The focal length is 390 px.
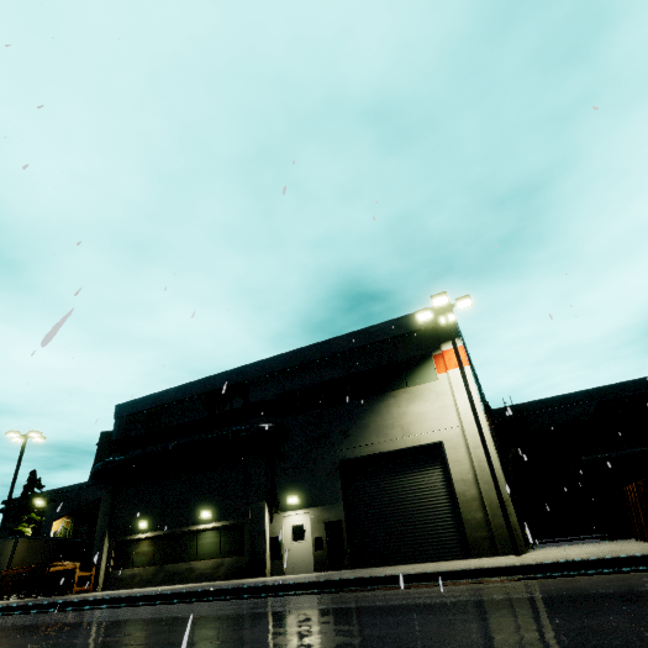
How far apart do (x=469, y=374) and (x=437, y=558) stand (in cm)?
768

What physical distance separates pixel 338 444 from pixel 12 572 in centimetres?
2187

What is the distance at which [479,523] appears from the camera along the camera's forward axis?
1548 cm

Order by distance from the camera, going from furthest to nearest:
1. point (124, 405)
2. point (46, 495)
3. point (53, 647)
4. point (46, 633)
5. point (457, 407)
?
point (46, 495), point (124, 405), point (457, 407), point (46, 633), point (53, 647)

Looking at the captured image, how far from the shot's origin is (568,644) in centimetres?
368

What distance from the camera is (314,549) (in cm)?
1769

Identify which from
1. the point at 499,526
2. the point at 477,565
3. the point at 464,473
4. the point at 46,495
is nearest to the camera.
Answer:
the point at 477,565

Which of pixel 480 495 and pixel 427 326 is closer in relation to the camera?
pixel 480 495

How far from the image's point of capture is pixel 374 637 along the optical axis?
15.7 ft

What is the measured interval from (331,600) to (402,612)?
3.30 meters

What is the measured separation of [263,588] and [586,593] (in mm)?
8762

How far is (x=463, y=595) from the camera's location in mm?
7553

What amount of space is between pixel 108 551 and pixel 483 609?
24.0 m

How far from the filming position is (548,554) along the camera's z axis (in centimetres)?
1220

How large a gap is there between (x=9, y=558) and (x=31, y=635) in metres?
28.4

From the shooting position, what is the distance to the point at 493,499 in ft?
50.7

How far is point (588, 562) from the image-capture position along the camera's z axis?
8.89 m

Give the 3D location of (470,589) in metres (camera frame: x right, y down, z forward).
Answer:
(3.11, 5.67, 8.34)

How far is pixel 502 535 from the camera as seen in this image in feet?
48.7

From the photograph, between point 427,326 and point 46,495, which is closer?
point 427,326

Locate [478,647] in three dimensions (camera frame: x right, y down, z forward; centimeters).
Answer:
(153, 323, 390)

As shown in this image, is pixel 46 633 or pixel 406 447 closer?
pixel 46 633

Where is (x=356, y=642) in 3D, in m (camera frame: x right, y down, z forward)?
(0.38, 3.80, 4.64)
